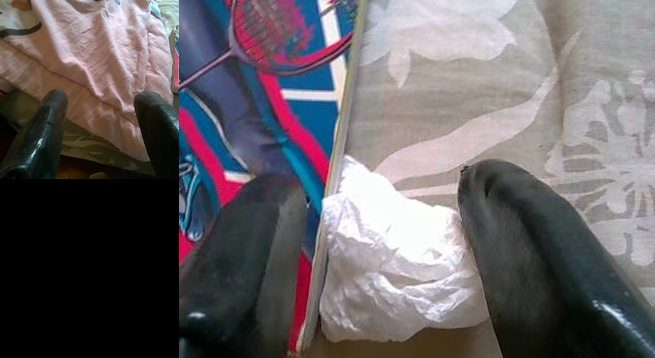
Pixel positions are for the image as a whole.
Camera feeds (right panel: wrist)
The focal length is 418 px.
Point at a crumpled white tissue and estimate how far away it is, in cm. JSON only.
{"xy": [398, 257], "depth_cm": 10.4}
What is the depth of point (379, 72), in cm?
12.5
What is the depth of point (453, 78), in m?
0.125
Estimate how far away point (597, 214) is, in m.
0.116
